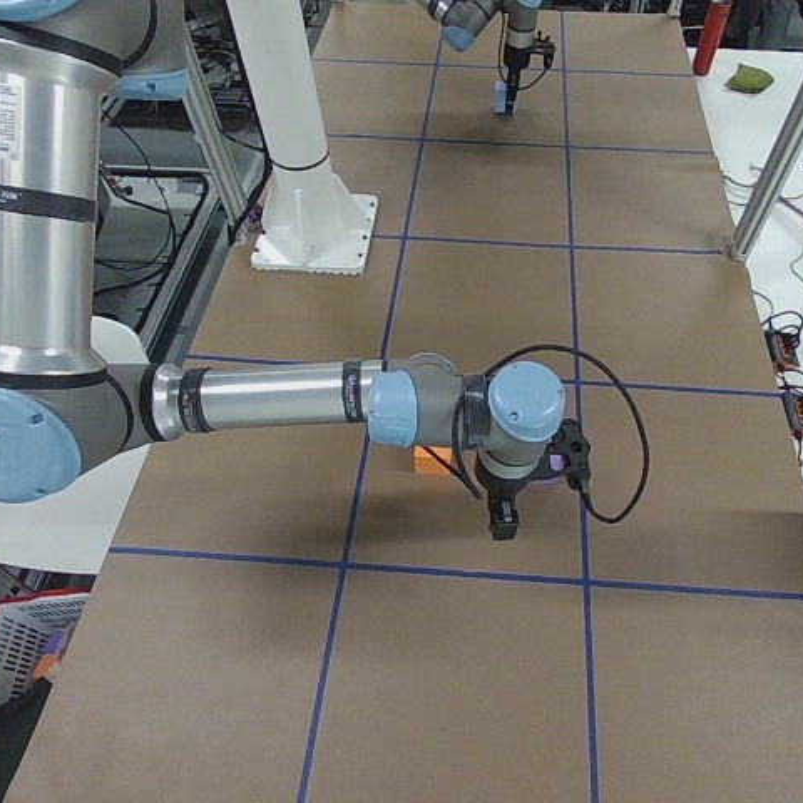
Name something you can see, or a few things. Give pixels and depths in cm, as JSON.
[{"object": "green bean bag", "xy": [748, 79], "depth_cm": 203.5}, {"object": "red bottle", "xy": [713, 25], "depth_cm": 196.7}, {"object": "white perforated basket", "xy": [19, 628], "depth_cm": 164.2}]
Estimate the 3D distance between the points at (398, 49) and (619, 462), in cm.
158.1
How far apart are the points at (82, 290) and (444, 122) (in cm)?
138.4
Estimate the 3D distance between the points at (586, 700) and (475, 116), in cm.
152.6
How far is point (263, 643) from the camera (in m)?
0.95
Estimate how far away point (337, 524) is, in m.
1.06
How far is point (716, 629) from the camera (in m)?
0.96
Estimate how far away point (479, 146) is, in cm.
169.6
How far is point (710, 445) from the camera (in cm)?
115.1
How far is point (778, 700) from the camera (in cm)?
90.4
